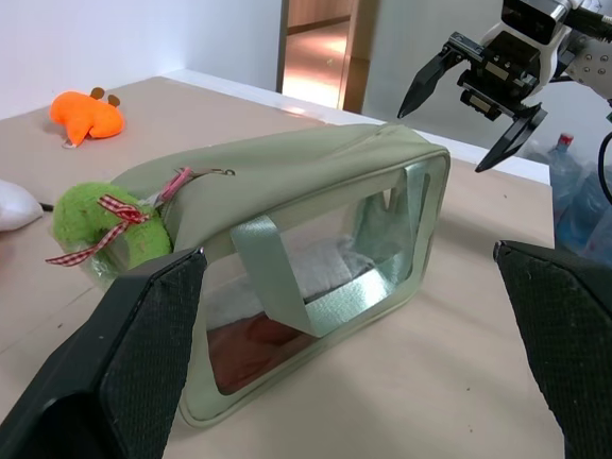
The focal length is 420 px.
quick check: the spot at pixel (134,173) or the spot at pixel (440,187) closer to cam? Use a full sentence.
Between the spot at pixel (134,173) and the spot at pixel (440,187), the lens is nearest to the spot at pixel (134,173).

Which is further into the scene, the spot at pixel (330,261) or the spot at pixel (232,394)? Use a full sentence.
Of the spot at pixel (330,261) and the spot at pixel (232,394), the one with the larger depth is the spot at pixel (330,261).

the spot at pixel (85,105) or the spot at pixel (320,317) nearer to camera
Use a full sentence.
In this photo, of the spot at pixel (85,105) and the spot at pixel (320,317), the one closer to the camera is the spot at pixel (320,317).

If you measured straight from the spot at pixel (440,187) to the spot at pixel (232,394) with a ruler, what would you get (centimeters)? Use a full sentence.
The real-world distance between the spot at pixel (440,187) and the spot at pixel (232,394) is approximately 21.6 centimetres.

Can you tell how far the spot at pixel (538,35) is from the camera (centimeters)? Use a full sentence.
The spot at pixel (538,35) is at a depth of 28.7 centimetres.

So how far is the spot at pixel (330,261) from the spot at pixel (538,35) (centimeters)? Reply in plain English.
Straight-line distance, the spot at pixel (330,261) to the spot at pixel (538,35): 21.6 centimetres.

